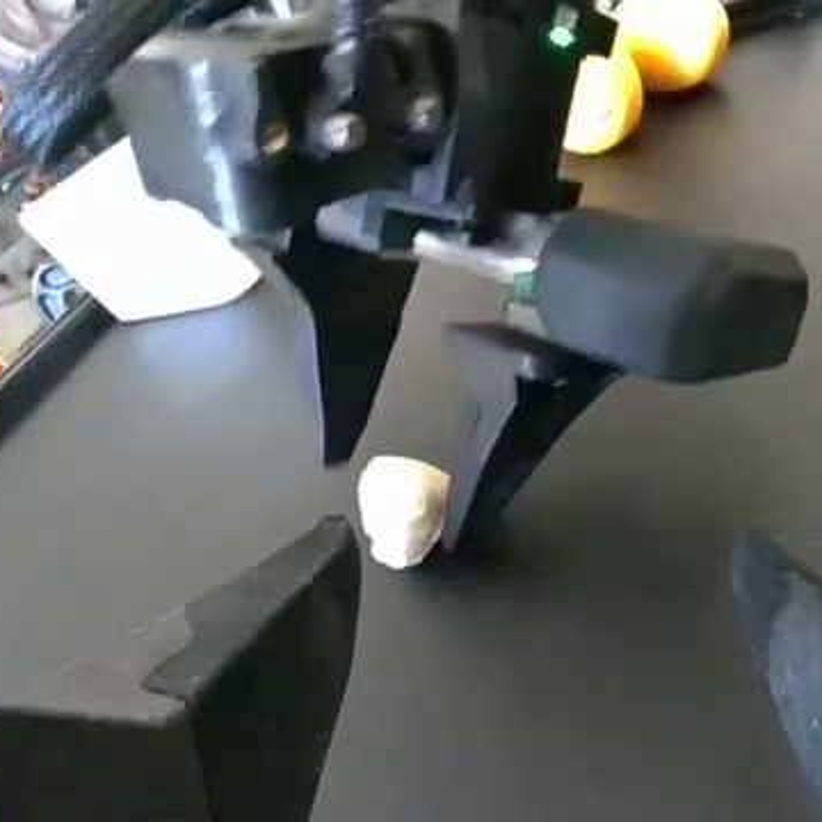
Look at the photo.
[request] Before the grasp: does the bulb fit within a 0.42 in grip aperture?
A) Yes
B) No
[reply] B)
